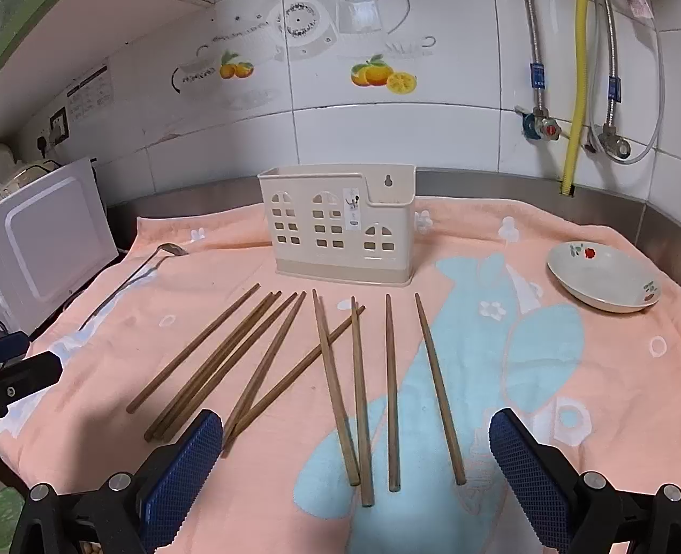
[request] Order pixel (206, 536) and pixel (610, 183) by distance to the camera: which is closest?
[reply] pixel (206, 536)
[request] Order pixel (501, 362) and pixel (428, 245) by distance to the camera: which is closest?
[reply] pixel (501, 362)
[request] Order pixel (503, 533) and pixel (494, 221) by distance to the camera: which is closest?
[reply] pixel (503, 533)
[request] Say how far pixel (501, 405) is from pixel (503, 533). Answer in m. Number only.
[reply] 0.110
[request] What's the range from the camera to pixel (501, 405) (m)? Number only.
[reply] 0.232
